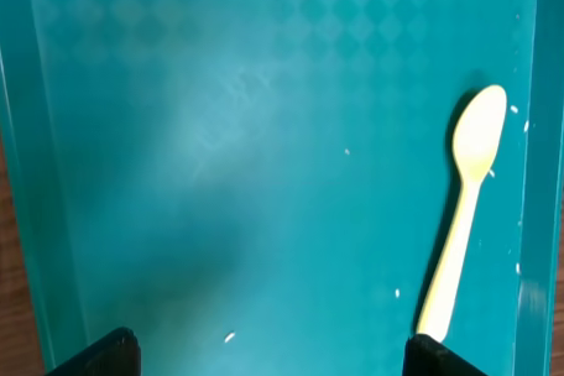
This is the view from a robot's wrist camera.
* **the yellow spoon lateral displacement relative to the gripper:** 0.12 metres to the right
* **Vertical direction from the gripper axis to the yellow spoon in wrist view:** up
